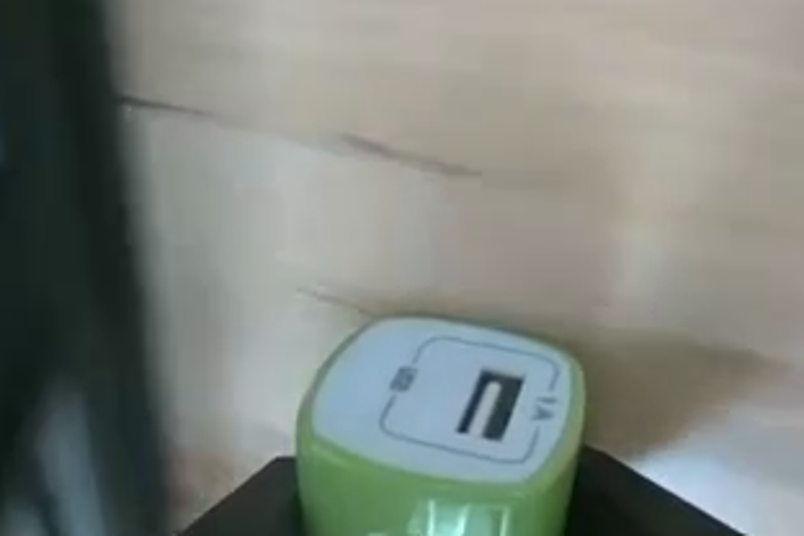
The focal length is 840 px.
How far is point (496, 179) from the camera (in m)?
0.098
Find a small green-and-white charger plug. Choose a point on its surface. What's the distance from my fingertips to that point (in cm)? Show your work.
Where the fingertips would meet: pixel (441, 492), depth ≈ 11.0 cm
Small green-and-white charger plug: pixel (447, 400), depth ≈ 9.4 cm
Ahead = object depth - fingertip depth = 9.4 - 11.0 = -1.6 cm
Right of the fingertips ≈ -0.1 cm
Down from the fingertips ≈ -1.3 cm
Total distance = √(ahead² + right² + down²) = √((-1.6)² + (-0.1)² + (-1.3)²) = 2.1 cm
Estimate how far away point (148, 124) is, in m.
0.112
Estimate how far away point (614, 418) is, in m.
0.110
